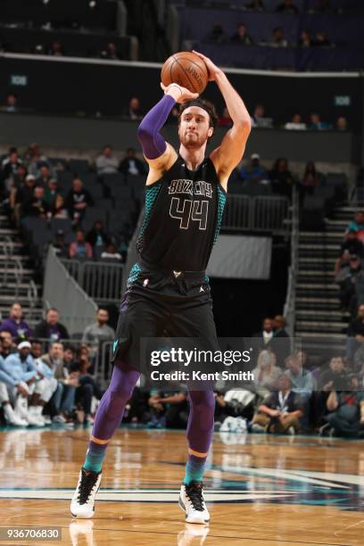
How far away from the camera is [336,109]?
29328mm

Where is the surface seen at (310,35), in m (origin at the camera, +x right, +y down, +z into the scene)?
(3.71, -6.88, 30.05)

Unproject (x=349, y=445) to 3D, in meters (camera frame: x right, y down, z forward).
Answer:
(2.28, 2.35, 14.12)

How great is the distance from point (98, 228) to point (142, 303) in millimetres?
17081

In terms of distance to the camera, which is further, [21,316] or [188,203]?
[21,316]

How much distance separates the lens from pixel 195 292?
20.0ft

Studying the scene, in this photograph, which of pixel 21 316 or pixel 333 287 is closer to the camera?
pixel 21 316

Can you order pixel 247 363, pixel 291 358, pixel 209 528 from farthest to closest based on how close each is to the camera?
pixel 291 358, pixel 247 363, pixel 209 528

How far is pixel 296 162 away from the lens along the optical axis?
28.9 m

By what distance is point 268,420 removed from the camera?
55.1 ft

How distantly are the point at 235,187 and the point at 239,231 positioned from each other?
164cm

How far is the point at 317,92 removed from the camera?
1150 inches

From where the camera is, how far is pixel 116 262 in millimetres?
21812

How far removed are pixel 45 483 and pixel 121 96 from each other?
74.4ft

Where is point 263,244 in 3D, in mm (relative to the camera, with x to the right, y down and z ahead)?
(1842, -654, 23422)

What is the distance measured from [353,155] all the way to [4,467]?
2148cm

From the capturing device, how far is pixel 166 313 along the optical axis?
606cm

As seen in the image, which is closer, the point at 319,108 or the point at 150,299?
the point at 150,299

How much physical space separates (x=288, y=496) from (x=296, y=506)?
60 centimetres

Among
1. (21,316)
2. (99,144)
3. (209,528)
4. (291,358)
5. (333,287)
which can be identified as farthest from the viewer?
(99,144)

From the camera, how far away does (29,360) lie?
16.5m

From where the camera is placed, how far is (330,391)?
1648cm

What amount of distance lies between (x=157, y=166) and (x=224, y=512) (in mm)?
2113
